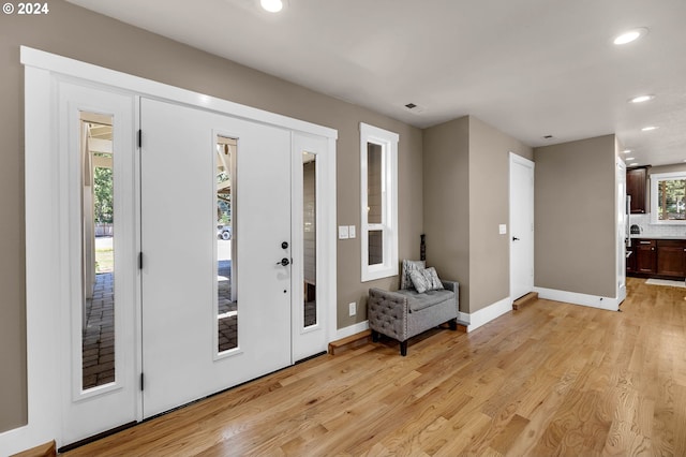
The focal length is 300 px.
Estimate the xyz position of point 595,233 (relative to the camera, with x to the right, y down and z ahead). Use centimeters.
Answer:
(383, 7, 448)

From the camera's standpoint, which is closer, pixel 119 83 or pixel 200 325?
pixel 119 83

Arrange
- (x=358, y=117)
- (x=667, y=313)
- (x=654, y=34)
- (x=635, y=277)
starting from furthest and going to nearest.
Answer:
(x=635, y=277) → (x=667, y=313) → (x=358, y=117) → (x=654, y=34)

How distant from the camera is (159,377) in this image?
79.5 inches

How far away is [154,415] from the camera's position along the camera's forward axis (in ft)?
6.57

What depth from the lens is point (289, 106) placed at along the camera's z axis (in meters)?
2.69

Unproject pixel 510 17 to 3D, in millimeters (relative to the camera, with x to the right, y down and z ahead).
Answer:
(1048, -1316, 1849)

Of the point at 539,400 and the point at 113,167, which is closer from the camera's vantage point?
the point at 113,167

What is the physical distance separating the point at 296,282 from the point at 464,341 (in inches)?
79.3

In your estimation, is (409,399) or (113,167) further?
(409,399)

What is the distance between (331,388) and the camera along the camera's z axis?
92.7 inches

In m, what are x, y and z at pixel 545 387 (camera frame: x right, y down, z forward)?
(1.61, 1.27, 2.36)

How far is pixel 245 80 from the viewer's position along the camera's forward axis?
7.97ft

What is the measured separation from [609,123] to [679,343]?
8.76 ft

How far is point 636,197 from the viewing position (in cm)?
645

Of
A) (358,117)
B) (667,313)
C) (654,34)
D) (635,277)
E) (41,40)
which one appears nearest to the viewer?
(41,40)

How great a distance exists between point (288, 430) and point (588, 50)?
3.42 meters

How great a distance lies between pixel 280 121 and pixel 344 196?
3.24ft

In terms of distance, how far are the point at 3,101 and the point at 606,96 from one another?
15.5 feet

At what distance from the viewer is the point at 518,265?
4688 mm

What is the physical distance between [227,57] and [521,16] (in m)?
2.06

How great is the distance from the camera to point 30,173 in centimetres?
160

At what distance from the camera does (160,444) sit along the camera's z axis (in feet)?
5.80
